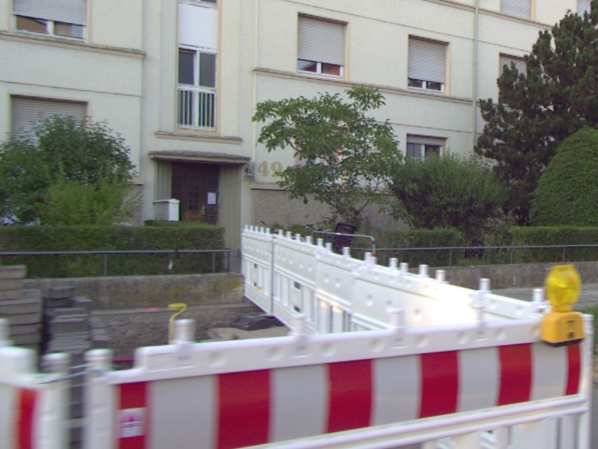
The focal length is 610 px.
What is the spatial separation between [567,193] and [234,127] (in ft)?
29.6

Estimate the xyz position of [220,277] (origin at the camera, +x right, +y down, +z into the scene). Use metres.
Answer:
(-1.17, 0.77, 9.56)

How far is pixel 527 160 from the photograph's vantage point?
17474mm

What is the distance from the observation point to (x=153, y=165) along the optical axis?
16.2 meters

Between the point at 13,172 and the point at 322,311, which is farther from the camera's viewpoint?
the point at 13,172

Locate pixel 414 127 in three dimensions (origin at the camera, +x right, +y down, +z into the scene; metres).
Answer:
(3.68, -2.96, 19.14)

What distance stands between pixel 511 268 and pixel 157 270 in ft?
22.3

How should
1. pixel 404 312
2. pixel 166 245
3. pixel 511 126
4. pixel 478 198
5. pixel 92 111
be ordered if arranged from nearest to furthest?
1. pixel 404 312
2. pixel 166 245
3. pixel 478 198
4. pixel 92 111
5. pixel 511 126

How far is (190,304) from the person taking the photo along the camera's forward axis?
9340 millimetres

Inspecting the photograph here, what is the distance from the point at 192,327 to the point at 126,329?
86cm

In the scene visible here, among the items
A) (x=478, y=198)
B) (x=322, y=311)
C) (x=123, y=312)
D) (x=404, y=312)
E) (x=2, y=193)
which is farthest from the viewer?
(x=478, y=198)

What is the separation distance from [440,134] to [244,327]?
13.8 meters

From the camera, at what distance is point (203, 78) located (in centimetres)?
1700

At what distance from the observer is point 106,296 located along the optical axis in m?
8.94

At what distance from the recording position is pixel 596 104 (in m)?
15.8

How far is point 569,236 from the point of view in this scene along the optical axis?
42.1 ft

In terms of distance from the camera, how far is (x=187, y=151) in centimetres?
1623

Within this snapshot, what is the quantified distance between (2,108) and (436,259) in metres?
10.3

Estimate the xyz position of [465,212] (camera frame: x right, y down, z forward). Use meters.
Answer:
(4.12, -0.30, 14.76)

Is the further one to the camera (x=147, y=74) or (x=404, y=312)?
(x=147, y=74)

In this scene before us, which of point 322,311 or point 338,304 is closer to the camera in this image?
point 338,304

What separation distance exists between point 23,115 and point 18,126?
27 cm

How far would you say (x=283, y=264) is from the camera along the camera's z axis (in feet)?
23.7
